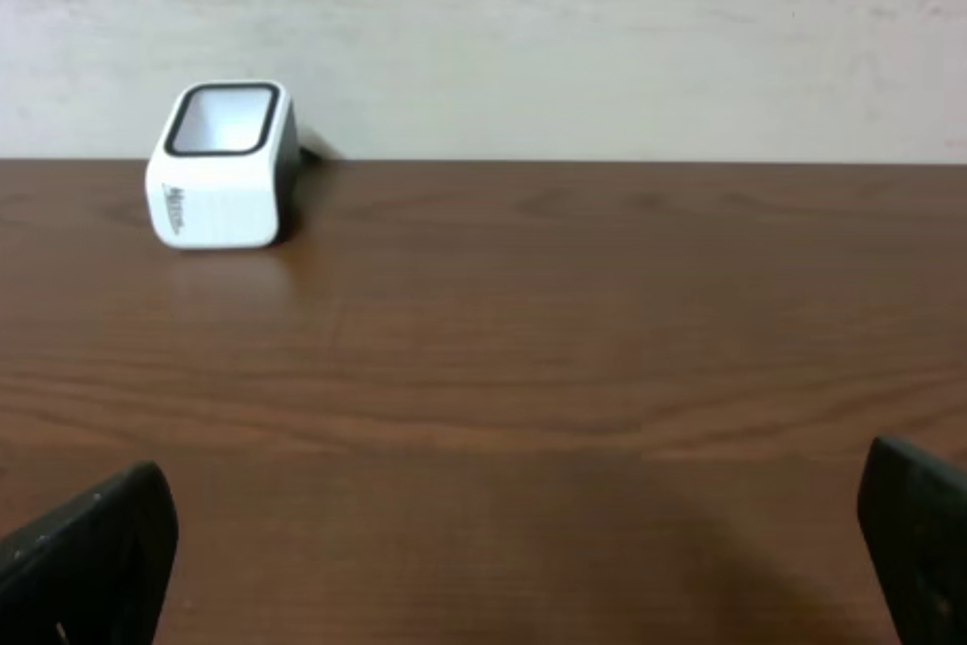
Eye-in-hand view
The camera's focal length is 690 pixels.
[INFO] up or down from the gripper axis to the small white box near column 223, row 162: Down.
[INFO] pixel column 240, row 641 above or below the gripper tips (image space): Below.
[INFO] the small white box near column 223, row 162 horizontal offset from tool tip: Left by 188 millimetres.
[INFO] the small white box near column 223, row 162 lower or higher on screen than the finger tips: Higher.
